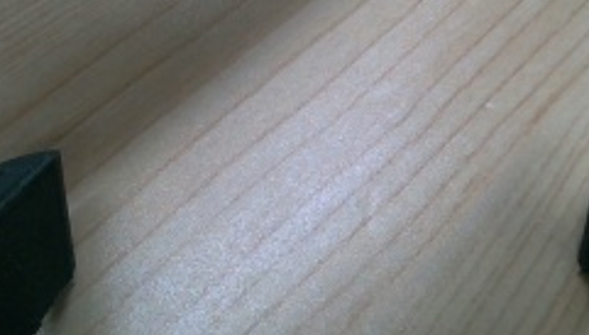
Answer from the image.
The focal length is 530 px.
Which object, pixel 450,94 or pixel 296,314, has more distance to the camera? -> pixel 450,94
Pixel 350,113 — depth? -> 14.8cm
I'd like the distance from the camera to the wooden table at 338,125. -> 14.7cm
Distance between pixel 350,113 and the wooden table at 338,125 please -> 0.5cm
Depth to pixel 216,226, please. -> 13.4cm
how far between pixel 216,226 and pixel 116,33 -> 6.7cm
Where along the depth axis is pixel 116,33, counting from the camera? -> 15.4cm
